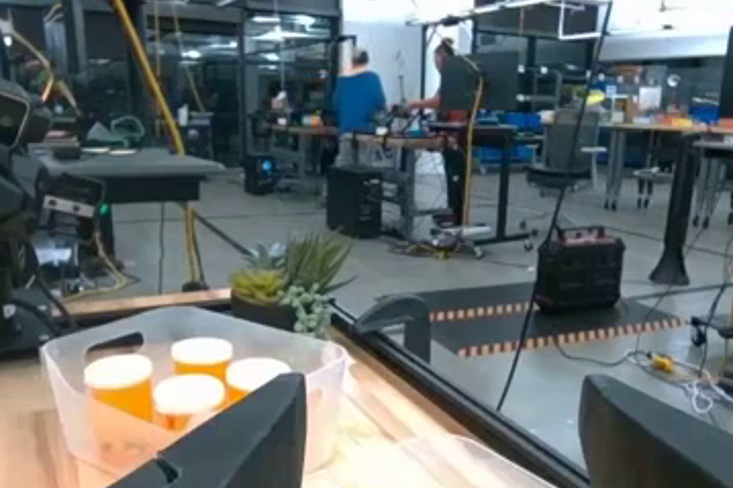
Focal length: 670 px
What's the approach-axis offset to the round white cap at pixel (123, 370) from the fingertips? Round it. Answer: 33 cm.
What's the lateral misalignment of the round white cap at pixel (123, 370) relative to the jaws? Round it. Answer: Left by 20 cm.
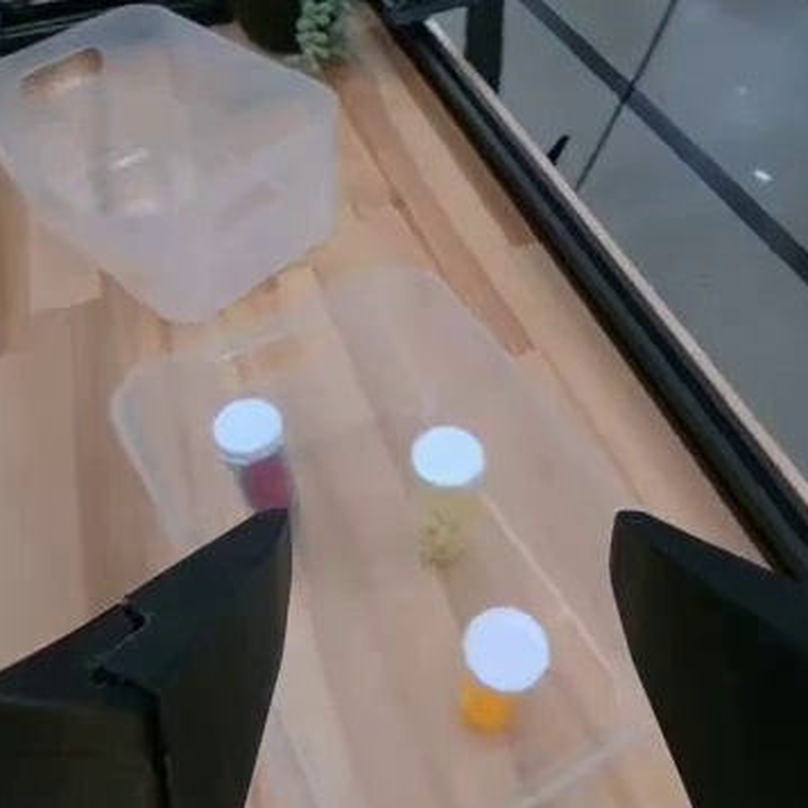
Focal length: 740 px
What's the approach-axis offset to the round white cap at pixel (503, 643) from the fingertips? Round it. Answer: 9 cm.
